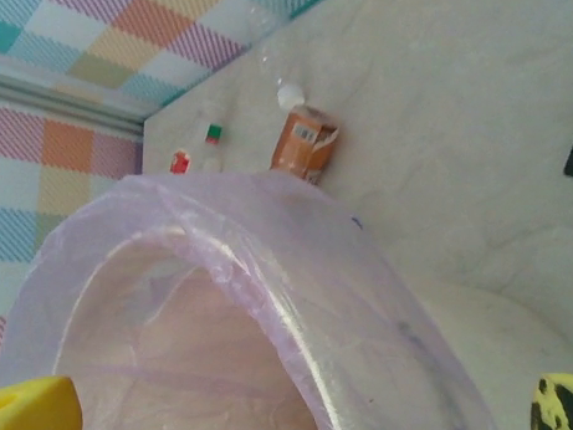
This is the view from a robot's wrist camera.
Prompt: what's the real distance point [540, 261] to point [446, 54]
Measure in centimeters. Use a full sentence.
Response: In the real scene, point [540, 261] and point [446, 54] are separated by 22.0cm, point to point.

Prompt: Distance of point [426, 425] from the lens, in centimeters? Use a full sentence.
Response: In camera coordinates, point [426, 425] has a depth of 16.4cm.

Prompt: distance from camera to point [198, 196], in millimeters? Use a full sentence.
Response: The distance from the camera to point [198, 196] is 195mm.

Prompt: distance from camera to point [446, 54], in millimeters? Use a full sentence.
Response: The depth of point [446, 54] is 475mm.

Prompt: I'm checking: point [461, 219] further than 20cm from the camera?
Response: yes

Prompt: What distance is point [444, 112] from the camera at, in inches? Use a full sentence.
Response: In camera coordinates, point [444, 112] has a depth of 18.4in.

